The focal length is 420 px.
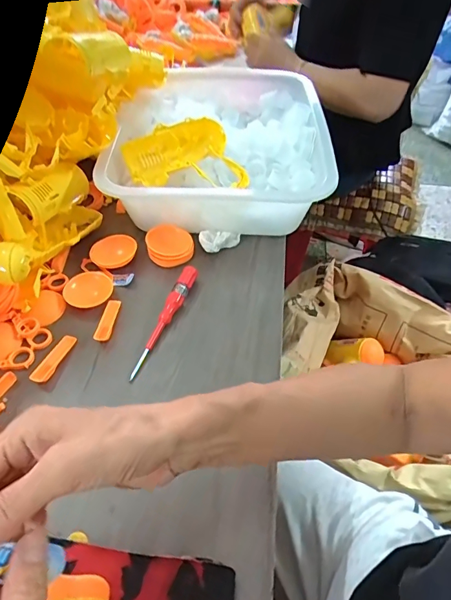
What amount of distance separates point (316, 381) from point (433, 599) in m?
0.139

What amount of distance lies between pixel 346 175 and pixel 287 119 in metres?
0.422

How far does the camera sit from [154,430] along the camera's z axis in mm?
230

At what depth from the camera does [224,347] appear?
453 millimetres

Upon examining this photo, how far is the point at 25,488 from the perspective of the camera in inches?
8.07

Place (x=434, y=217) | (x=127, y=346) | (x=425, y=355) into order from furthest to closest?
1. (x=434, y=217)
2. (x=425, y=355)
3. (x=127, y=346)

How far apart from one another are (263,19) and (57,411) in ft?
3.113

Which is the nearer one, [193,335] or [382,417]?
[382,417]

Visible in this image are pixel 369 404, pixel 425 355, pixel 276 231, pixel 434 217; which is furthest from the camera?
pixel 434 217

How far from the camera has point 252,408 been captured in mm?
268

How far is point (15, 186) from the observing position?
18.51 inches

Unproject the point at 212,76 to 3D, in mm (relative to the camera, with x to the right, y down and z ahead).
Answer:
(-22, -399, 755)

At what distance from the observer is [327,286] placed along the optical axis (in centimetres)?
76.0

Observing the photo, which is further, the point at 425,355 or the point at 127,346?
the point at 425,355

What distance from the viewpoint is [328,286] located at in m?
0.760

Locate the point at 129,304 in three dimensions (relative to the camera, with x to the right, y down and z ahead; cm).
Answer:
(-11.1, 0.6, 49.0)

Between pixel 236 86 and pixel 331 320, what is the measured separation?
1.483ft

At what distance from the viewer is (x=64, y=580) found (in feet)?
0.872

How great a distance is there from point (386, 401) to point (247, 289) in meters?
0.233

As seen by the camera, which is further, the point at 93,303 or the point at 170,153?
the point at 170,153

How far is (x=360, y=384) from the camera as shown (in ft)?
1.052

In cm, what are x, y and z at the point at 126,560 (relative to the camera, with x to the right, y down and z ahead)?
(-7.4, 19.5, 31.7)

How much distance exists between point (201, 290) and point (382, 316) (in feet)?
1.243
